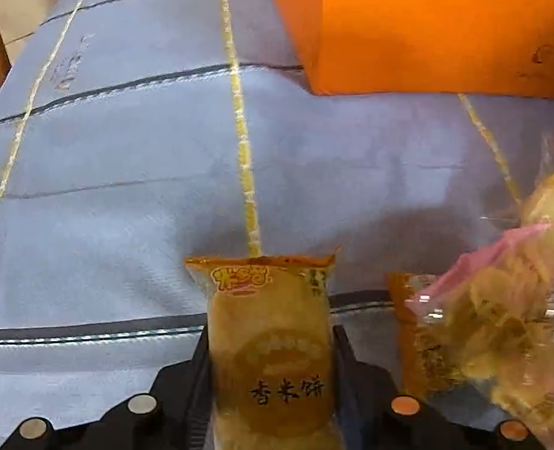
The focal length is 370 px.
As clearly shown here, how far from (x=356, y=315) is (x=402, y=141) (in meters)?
0.113

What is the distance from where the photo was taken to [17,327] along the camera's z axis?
0.151 m

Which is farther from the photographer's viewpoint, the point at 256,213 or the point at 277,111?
the point at 277,111

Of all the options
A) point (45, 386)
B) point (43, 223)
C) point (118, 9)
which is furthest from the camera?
point (118, 9)

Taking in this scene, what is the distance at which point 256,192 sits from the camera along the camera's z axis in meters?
0.192

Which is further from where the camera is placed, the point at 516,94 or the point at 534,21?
the point at 516,94

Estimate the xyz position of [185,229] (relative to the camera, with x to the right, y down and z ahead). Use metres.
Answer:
(-0.045, 0.002, 0.180)

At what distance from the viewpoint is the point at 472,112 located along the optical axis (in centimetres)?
22.8

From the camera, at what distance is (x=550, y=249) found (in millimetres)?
126

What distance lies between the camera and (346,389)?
0.293 feet

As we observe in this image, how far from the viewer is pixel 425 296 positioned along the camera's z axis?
132 mm

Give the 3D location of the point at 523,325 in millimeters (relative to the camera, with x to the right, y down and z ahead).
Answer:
(92, 36, 111)

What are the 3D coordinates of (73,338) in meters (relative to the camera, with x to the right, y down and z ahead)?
(-0.097, 0.053, 0.150)

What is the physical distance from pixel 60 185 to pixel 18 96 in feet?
0.442

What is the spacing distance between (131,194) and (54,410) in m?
0.120

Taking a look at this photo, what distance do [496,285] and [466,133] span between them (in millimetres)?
134

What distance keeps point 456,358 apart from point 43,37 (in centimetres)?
43.3

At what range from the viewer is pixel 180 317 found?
158 millimetres

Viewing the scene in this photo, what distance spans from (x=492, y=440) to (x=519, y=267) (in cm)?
8.3

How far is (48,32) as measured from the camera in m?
0.295

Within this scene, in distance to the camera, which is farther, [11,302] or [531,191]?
[531,191]

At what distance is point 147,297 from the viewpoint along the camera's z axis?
16.2 cm

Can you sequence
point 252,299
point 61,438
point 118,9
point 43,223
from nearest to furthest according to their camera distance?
point 61,438 < point 252,299 < point 43,223 < point 118,9
